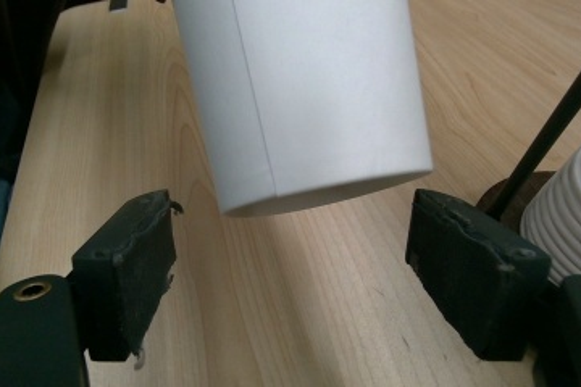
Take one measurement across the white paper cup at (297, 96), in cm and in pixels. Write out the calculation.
True span ≈ 6.1 cm
Edge pixels: (200, 111), (417, 78)
Apparent span = √((417 − 200)² + (111 − 78)²) = 219 px
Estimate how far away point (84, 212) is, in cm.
22.6
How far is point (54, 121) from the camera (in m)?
0.287
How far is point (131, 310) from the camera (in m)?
0.071
